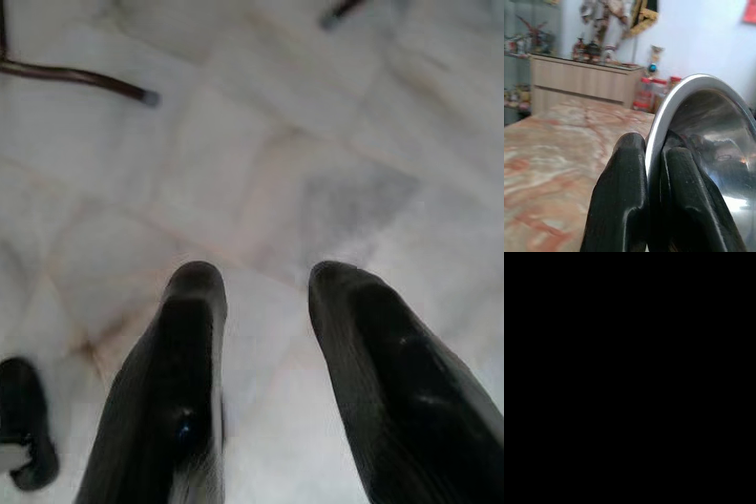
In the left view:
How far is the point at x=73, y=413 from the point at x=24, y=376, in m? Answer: About 0.123m apart.
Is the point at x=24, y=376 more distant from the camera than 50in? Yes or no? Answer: no
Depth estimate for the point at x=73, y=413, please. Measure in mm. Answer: It's about 621mm away.
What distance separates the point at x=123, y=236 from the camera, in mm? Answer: About 665mm from the camera.
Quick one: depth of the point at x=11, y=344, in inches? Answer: It's 25.0in away.
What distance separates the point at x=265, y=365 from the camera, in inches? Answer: The depth is 25.2in.
